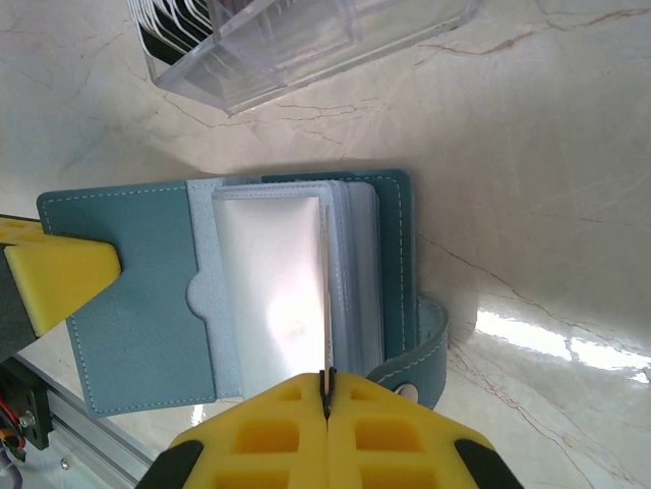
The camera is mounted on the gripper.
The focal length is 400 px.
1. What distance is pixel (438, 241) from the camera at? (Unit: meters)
0.126 meters or so.
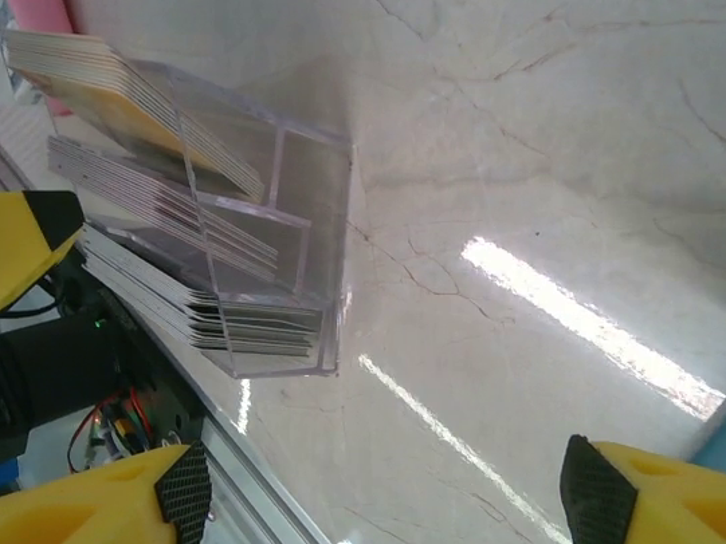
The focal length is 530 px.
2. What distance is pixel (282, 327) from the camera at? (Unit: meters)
0.192 meters or so.
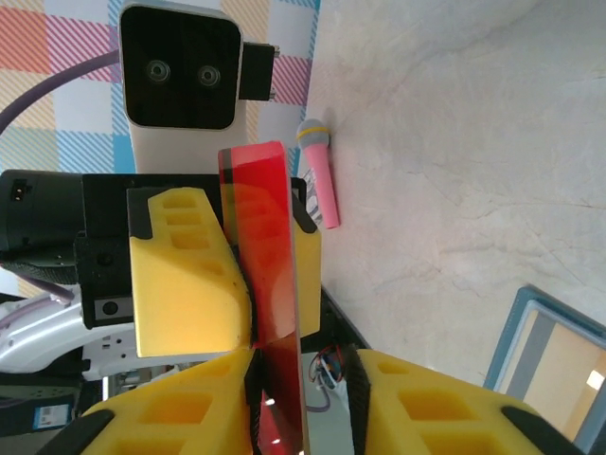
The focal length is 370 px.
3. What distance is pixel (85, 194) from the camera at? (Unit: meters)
0.139 meters or so.
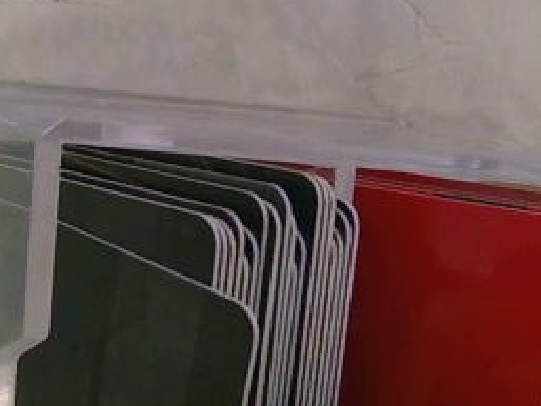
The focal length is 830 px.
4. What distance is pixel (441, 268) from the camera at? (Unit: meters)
0.103 meters or so.
